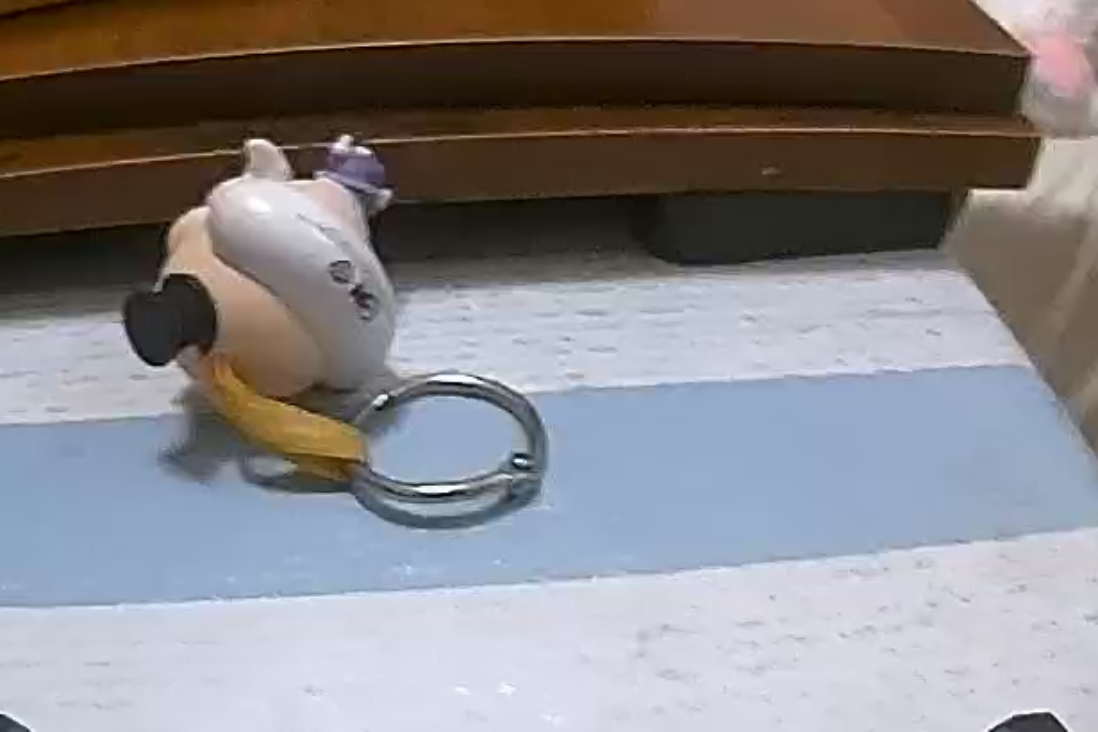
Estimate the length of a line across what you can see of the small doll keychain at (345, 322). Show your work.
True span ~ 6.1 cm
Endpoints: (195, 207), (544, 476)
Span in pixels = sqrt((544 - 195)**2 + (476 - 207)**2) = 441 px
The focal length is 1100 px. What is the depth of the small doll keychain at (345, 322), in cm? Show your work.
Distance = focal length * true span / span in pixels = 1100 * 6.1 / 441 = 15.2 cm
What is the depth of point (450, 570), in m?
0.139
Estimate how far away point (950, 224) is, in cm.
19.6
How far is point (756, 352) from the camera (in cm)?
17.5
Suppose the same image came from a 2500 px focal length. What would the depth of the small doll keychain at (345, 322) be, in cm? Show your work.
Distance = focal length * true span / span in pixels = 2500 * 6.1 / 441 = 34.6 cm
